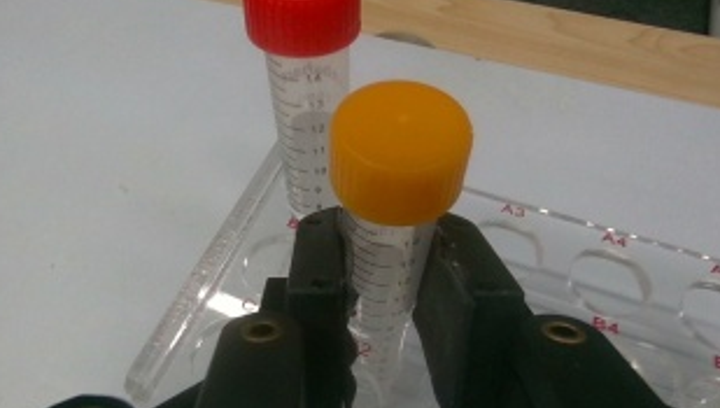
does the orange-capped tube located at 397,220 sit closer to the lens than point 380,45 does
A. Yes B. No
A.
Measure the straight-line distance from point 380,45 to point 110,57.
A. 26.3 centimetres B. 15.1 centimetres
B.
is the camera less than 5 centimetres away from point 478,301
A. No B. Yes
A.
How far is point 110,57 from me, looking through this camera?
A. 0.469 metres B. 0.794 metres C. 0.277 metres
C.
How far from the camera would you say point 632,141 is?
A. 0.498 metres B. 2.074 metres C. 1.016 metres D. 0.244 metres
D.
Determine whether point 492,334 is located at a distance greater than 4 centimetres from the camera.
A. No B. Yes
B.
